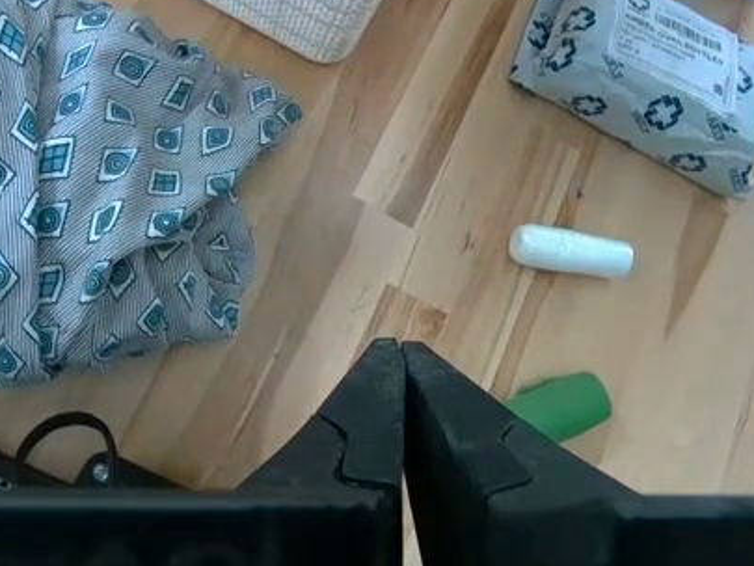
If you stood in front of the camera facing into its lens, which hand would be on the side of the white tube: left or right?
left
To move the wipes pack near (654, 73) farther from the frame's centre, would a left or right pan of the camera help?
left
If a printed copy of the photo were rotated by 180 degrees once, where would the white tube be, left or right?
left
